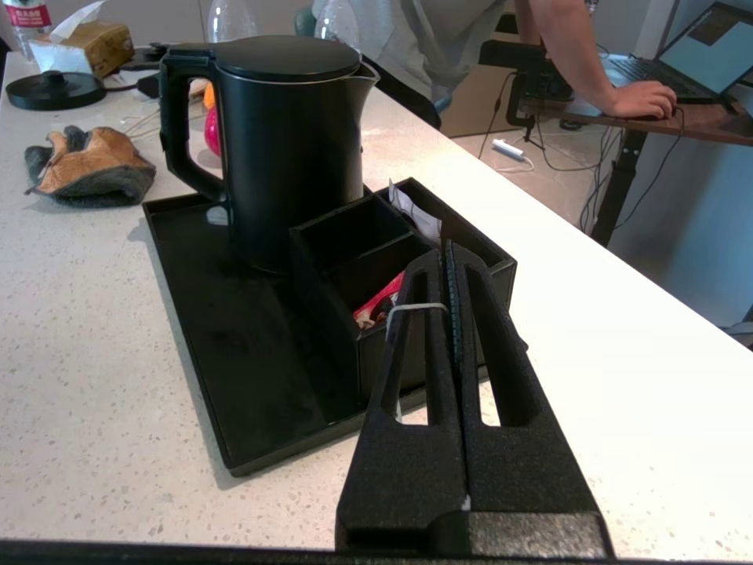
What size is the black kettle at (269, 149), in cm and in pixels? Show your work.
Real size ≈ 21.0 cm
Edge pixels: (269, 35), (269, 271)
Apparent size = 271 − 35 = 236 px
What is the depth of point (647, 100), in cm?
104.3
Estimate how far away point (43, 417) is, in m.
0.353
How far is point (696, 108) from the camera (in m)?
1.120
